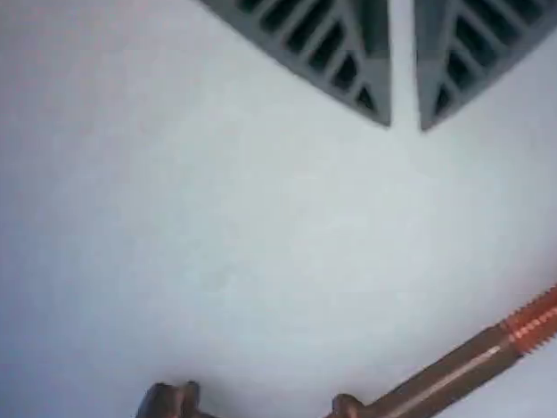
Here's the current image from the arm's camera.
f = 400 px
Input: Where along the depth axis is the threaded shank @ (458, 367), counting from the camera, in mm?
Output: approximately 52 mm
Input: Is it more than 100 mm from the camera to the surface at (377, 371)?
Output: nope
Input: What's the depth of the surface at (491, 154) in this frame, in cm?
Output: approximately 4.8 cm
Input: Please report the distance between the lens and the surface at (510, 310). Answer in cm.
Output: approximately 5.5 cm
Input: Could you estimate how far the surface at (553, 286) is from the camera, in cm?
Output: approximately 5.3 cm
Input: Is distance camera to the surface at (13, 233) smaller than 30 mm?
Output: nope
